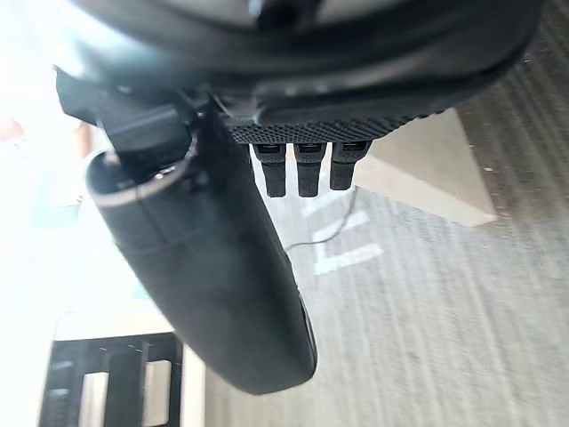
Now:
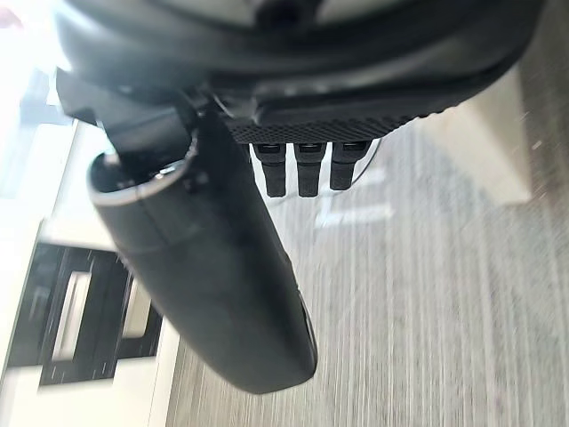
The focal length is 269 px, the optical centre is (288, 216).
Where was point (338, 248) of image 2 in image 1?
[340, 293]
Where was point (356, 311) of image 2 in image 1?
[370, 354]
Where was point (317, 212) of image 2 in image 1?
[315, 259]
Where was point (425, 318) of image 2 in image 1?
[436, 349]
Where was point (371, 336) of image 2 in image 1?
[390, 378]
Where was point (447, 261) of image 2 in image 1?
[441, 289]
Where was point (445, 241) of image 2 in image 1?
[434, 269]
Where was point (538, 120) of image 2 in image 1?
[482, 149]
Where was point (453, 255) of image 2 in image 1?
[445, 282]
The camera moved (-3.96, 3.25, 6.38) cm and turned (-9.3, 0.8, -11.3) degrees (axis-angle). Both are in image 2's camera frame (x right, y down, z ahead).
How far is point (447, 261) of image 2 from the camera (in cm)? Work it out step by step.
In image 1: (441, 289)
Lens distortion: small
Corrected for the turn = (441, 289) rotated by (9.3, -0.8, 11.3) degrees = (418, 270)
Shift in x = 418 - 447 = -29 px
Pixels from centre = 418 - 288 = 130 px
Depth = (focal length × move right - pixels from centre × move ahead) / shift = (269 × (-3.96) - 130 × 6.38) / (-29) = (-1065.24 - 829.4) / (-29) = -1894.64 / (-29) = 65.3 cm
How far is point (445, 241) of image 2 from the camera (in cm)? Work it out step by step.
In image 1: (434, 269)
Lens distortion: small
Corrected for the turn = (434, 269) rotated by (9.3, -0.8, 11.3) degrees = (417, 251)
Shift in x = 417 - 445 = -28 px
Pixels from centre = 417 - 288 = 129 px
Depth = (focal length × move right - pixels from centre × move ahead) / shift = (269 × (-3.96) - 129 × 6.38) / (-28) = (-1065.24 - 823.02) / (-28) = -1888.26 / (-28) = 67.4 cm
